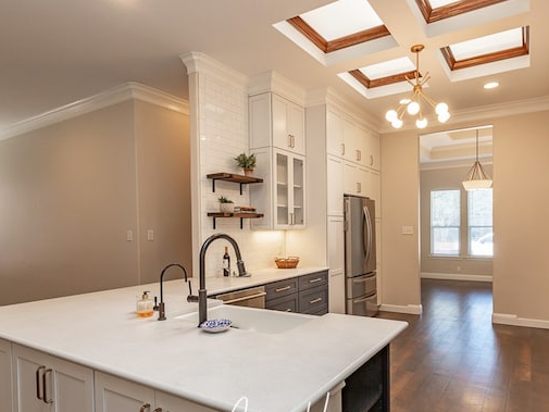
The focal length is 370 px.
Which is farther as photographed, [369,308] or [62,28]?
[369,308]

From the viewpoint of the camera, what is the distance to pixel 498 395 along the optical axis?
2.66 metres

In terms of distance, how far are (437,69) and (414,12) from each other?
1096mm

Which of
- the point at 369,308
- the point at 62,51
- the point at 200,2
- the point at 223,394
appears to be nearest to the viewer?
the point at 223,394

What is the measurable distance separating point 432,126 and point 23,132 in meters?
5.86

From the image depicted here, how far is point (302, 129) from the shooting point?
4344 millimetres

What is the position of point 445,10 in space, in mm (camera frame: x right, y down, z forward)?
(1323, -1509, 2851)

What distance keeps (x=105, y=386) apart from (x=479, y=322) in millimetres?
4837

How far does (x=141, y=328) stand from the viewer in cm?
171

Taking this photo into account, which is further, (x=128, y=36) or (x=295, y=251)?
(x=295, y=251)

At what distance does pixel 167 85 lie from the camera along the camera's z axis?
406cm

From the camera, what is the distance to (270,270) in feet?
13.0

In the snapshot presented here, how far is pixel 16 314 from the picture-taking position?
6.76 ft

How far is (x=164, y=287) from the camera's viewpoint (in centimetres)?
297

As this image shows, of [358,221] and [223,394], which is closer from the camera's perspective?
[223,394]

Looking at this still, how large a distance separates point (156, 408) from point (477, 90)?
4483 mm

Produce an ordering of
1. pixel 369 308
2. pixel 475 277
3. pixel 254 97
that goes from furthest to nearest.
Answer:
pixel 475 277 > pixel 369 308 > pixel 254 97

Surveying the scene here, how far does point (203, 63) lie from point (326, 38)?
114cm

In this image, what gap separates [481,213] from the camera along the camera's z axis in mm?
8145

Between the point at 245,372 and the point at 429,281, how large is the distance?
8.24m

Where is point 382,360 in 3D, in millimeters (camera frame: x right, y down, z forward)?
(491, 704, 1621)

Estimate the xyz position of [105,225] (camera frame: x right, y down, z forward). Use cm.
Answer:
(-193, 23, 441)

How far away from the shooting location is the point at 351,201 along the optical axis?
453 cm
